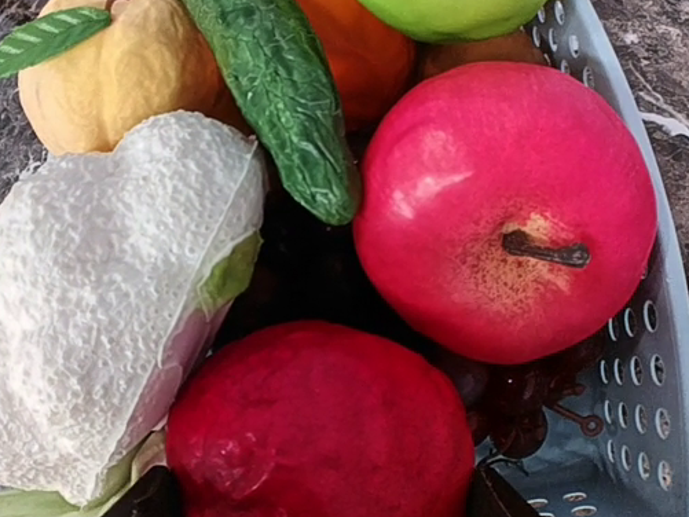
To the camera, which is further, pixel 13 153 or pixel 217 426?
pixel 13 153

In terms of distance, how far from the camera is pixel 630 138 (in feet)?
0.287

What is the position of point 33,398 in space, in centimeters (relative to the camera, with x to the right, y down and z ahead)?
(-6.1, 2.8, 7.7)

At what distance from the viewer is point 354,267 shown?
5.80 inches

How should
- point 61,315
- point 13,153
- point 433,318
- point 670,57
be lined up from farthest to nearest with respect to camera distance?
point 13,153 > point 670,57 > point 433,318 > point 61,315

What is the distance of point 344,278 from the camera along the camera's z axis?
147mm

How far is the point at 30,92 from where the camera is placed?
4.90 inches

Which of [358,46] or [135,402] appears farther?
[358,46]

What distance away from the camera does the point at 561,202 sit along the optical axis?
0.086 m

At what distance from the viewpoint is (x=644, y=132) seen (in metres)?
0.107

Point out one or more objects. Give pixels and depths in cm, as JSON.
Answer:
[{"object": "red apple", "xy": [505, 206], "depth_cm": 9.0}, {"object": "dark red fruit", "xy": [319, 455], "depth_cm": 8.1}, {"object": "basket", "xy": [644, 447], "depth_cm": 11.3}, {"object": "cucumber", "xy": [257, 55], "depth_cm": 10.0}, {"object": "cauliflower", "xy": [101, 308], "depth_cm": 8.0}, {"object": "orange", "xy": [355, 41], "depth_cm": 14.8}]

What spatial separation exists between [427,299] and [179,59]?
106 millimetres

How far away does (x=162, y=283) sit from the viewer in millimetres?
86

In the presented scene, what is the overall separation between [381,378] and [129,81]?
111 millimetres

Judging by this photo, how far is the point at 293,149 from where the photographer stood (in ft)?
0.319

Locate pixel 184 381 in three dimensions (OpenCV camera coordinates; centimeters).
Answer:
(-3.5, 2.7, 9.7)

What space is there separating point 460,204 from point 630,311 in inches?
3.08

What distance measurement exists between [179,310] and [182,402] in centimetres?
2.3
